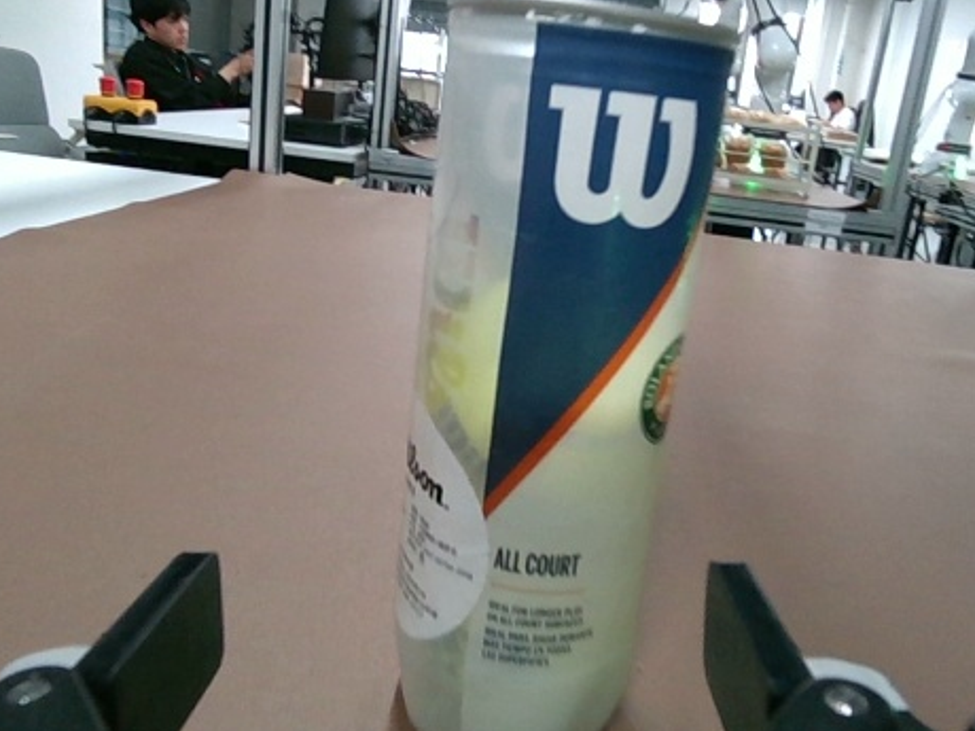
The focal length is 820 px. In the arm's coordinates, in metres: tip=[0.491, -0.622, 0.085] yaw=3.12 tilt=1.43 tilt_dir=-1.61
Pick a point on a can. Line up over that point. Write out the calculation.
Can: at (552, 371)
Going straight down, the gripper lands: below the image
Error right in the image ≈ 0.015 m
Error up in the image ≈ 0.044 m
Image right, in the arm's axes = (cos(yaw), sin(yaw)) = (cos(3.12), sin(3.12)) = (-1.000, 0.022)
Image up, in the arm's axes = (-sin(yaw), cos(yaw)) = (-0.022, -1.000)
Move = error right * image right + error up * image up = 0.015 * (-1.000, 0.022) + 0.044 * (-0.022, -1.000) = (-0.016, -0.044) m
Target = tip + move = (0.491, -0.622) + (-0.016, -0.044) = (0.475, -0.666) m
Distance to move = sqrt((-0.016)^2 + (-0.044)^2) = 0.047 m
Already lined up (within 0.02 m)? 0.047 >= 0.02, so no
